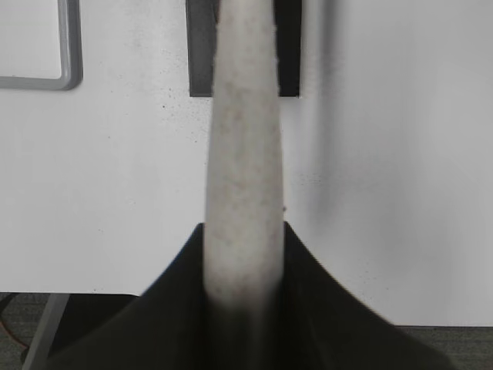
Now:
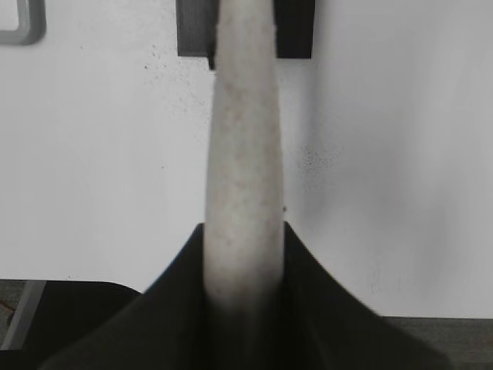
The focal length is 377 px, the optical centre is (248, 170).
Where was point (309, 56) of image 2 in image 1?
[298, 94]
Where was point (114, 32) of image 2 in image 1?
[137, 79]
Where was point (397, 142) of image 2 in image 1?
[377, 165]
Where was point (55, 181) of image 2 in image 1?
[84, 204]
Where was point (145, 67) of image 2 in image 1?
[163, 106]
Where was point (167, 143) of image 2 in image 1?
[180, 169]
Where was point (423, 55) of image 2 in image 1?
[394, 91]
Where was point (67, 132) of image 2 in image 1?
[96, 161]
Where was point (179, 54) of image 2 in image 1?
[190, 95]
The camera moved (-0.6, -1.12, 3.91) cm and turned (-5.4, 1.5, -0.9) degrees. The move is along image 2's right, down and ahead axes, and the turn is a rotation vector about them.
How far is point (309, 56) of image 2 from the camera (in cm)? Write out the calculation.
In image 1: (298, 94)
Lens distortion: small
With the camera's turn undone = (298, 94) rotated by (5.4, -1.5, 0.9) degrees = (291, 57)
Disparity in x = 291 - 309 = -18 px
Pixels from centre = 291 - 248 = 43 px
Depth = (focal length × move right - pixels from centre × move ahead) / disparity = (377 × (-0.6) - 43 × 3.91) / (-18) = (-226.2 - 168.13) / (-18) = -394.33 / (-18) = 21.9 cm
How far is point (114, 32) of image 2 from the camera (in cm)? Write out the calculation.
In image 1: (137, 79)
Lens distortion: small
With the camera's turn undone = (137, 79) rotated by (5.4, -1.5, 0.9) degrees = (125, 38)
Disparity in x = 125 - 114 = 11 px
Pixels from centre = 125 - 248 = -123 px
Depth = (focal length × move right - pixels from centre × move ahead) / disparity = (377 × (-0.6) - (-123) × 3.91) / 11 = (-226.2 - (-480.93)) / 11 = 254.73 / 11 = 23.2 cm
